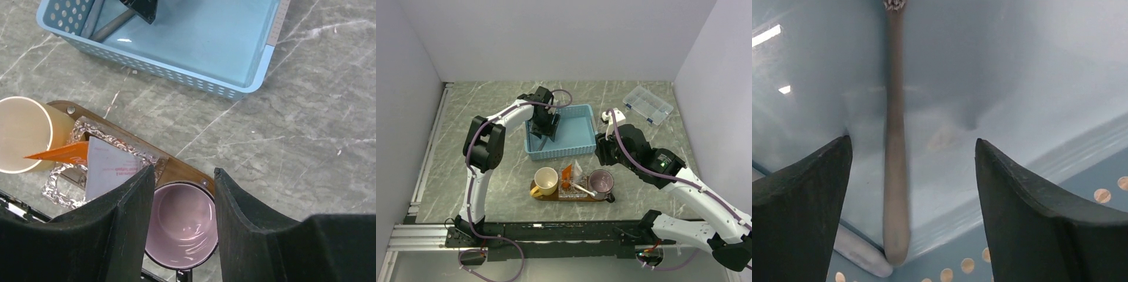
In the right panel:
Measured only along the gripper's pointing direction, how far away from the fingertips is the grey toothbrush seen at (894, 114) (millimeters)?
7mm

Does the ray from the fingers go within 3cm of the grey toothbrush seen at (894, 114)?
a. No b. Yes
b

